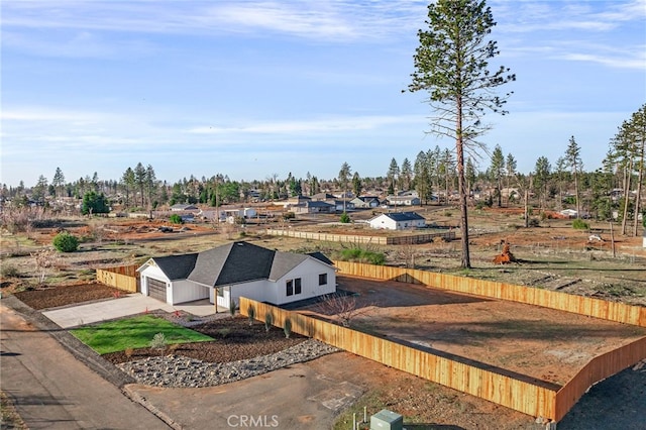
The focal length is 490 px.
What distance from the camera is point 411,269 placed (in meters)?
43.9

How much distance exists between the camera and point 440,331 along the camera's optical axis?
27719mm

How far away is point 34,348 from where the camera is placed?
25.4m

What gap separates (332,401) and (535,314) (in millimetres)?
17863

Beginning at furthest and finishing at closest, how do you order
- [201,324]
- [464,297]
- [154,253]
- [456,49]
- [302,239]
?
[302,239] → [154,253] → [456,49] → [464,297] → [201,324]

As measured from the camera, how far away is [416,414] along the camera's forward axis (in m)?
17.5

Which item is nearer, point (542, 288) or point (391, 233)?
point (542, 288)

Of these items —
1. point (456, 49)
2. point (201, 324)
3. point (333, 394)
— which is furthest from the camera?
point (456, 49)

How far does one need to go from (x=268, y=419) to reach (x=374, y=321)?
13314mm

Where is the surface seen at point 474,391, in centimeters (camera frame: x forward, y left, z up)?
(1875, -584, -677)

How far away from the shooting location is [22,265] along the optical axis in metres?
50.3

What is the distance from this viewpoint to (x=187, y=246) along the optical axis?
66.1 m

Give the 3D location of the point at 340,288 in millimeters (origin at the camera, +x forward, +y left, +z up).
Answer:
(38562, -1397, -5786)

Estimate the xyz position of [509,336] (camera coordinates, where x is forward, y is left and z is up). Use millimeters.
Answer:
(26641, -10173, -6644)

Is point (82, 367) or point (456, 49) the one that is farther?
point (456, 49)

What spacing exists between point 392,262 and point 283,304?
19.2 metres

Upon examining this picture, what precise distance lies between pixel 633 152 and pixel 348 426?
74243mm

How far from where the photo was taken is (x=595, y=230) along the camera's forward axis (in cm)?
7938

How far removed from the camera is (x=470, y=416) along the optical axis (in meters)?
17.2

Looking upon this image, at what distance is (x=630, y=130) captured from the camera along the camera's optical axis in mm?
72312

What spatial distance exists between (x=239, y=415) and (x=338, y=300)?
17153 millimetres

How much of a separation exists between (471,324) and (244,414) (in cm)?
1618
